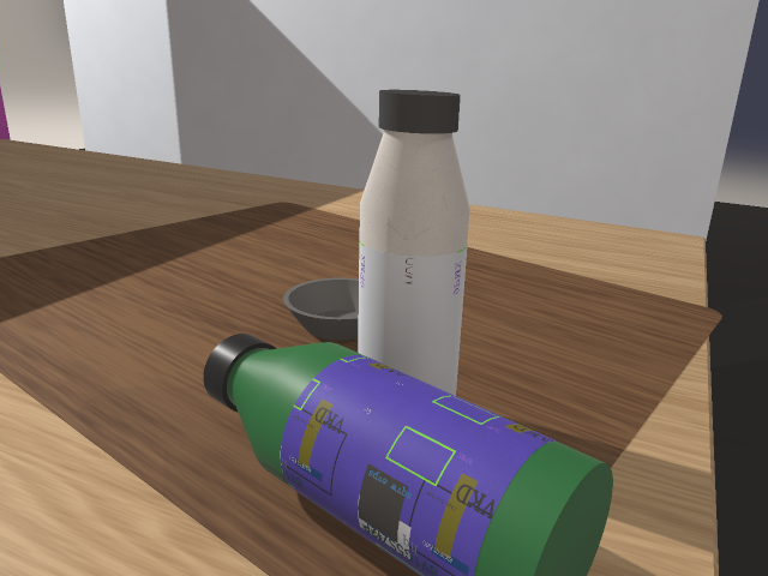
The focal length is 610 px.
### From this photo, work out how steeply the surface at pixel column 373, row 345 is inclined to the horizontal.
90 degrees

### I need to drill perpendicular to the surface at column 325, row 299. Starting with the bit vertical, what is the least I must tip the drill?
55 degrees

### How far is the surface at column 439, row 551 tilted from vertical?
7 degrees

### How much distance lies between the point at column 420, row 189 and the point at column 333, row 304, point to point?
17.5 cm

